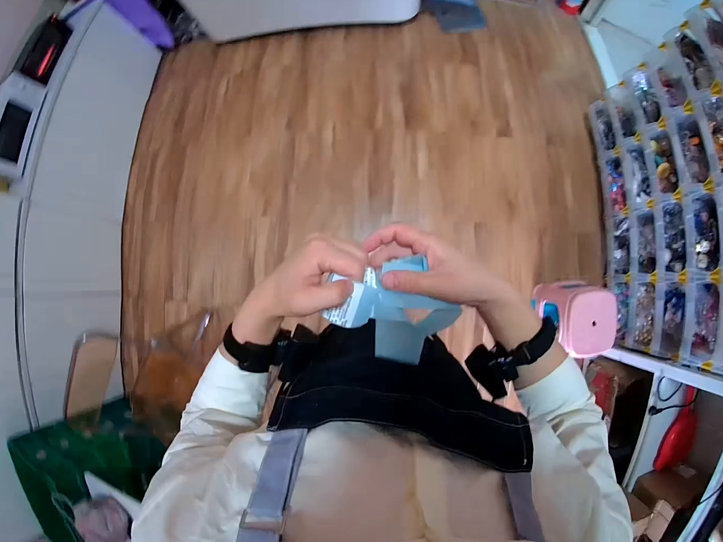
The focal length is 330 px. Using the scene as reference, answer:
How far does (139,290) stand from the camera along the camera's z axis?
1.387m

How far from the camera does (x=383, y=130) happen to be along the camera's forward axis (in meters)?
1.326

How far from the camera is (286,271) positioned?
0.944 feet

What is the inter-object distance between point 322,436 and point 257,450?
0.169ft

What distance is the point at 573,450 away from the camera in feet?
0.726

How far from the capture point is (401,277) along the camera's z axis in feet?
0.951

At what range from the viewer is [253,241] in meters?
1.364

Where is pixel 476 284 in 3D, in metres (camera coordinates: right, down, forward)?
(0.106, 0.012, 0.286)

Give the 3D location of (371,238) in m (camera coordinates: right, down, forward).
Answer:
(0.010, -0.032, 0.321)

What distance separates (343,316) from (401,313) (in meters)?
0.059

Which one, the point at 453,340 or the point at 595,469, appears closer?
the point at 595,469

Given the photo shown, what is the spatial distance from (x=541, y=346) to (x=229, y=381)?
0.338 meters

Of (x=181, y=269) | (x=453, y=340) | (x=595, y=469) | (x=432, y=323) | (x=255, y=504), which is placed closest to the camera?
(x=255, y=504)

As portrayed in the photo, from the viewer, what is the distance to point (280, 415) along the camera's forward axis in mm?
245

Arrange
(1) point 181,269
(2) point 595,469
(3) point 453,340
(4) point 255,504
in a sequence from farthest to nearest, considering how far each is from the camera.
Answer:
(1) point 181,269, (3) point 453,340, (2) point 595,469, (4) point 255,504

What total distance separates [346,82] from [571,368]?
1447 millimetres

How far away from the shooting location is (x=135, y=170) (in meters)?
1.411

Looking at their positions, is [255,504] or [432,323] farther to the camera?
[432,323]

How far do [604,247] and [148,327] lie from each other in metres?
2.208

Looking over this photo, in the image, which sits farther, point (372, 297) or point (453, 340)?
point (453, 340)

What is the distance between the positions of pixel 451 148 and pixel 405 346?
3.886 feet

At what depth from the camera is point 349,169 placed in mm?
1331

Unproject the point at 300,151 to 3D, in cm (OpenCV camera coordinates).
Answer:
(-26.3, -52.9, 135.2)
